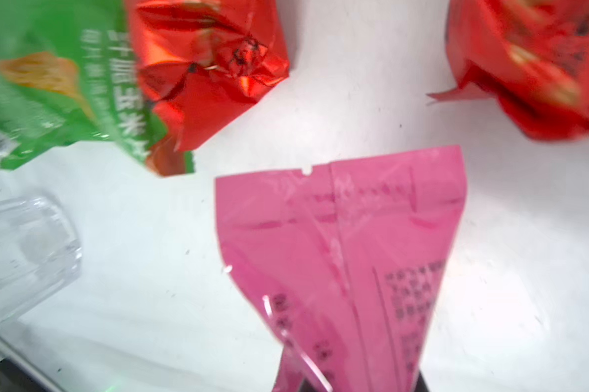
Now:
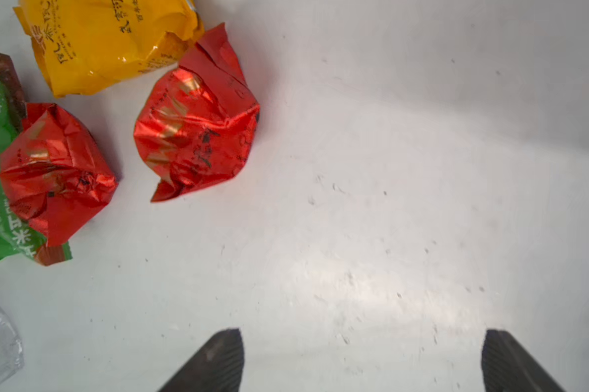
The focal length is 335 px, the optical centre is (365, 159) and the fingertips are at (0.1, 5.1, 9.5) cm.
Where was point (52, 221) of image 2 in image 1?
[189, 112]
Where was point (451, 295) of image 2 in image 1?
out of view
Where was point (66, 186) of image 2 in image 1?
[216, 60]
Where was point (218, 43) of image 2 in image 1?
out of view
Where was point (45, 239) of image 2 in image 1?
[169, 138]
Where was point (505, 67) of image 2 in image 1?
out of view
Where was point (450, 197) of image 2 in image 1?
out of view
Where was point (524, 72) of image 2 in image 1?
out of view
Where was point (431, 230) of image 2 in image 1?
out of view
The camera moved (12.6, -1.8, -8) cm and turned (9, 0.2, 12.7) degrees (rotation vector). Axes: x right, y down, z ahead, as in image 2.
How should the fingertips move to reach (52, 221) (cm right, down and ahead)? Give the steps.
Same point in image 1: (189, 112)
Lens distortion: small
With the camera's turn undone = (189, 112) rotated by (-9, -0.2, -12.7) degrees = (187, 204)
Parallax in x = 187 - 52 = 135 px
Pixels from centre = 187 - 365 = -178 px
Depth = (focal length × move right - pixels from centre × move ahead) / parallax = (335 × 12.6 - (-178) × (-8)) / 135 = (4221 - 1424) / 135 = 2797 / 135 = 20.7 cm
Right of the camera ≈ -19.4 cm
Down from the camera ≈ 3.6 cm
From the fingertips = (right, down, depth) - fingertips = (-19.4, 3.6, 20.7) - (0.1, 5.1, 9.5) = (-19.5, -1.5, 11.2) cm
Between the fingers? no
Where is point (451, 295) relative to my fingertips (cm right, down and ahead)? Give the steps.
Same point in image 1: out of view, so can't triangulate
Estimated depth ≈ 17.1 cm
Right of the camera ≈ 4.4 cm
Down from the camera ≈ 6.5 cm
From the fingertips = (right, down, depth) - fingertips = (4.4, 6.5, 17.1) - (0.1, 5.1, 9.5) = (4.3, 1.4, 7.6) cm
Between the fingers? no
